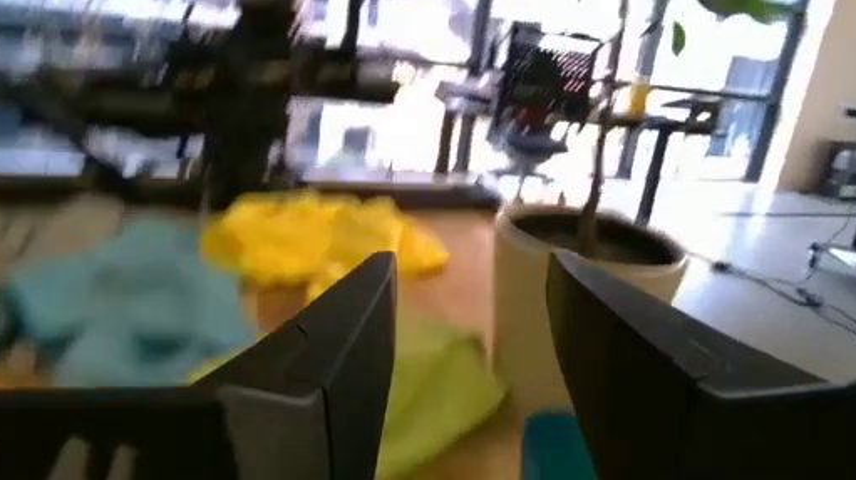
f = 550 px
Q1. Is the light blue towel at (124, 313) less than 190 millimeters away from the gripper tips or not? Return a boolean.
A1. false

Q2. distance gripper fingertips→the light green towel at (448, 390), in millimeters?
A2. 275 millimeters

